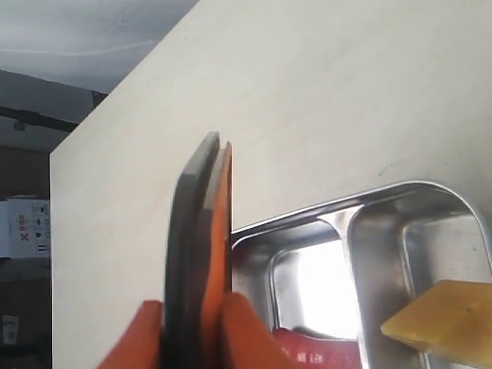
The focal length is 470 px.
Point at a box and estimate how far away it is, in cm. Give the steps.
Position in the image: (11, 229)
Opposite edges: (10, 199), (11, 257)
Size in the image = √((11 − 10)² + (257 − 199)²) = 58 px
True size ≈ 19.6 cm
Distance = focal length × true size / size in the image = 470 × 19.6 / 58 = 158.8 cm
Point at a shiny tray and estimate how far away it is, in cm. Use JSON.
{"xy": [330, 269], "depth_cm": 37.5}
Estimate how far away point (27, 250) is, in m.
1.477
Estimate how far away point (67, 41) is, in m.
0.750
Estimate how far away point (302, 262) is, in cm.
39.9
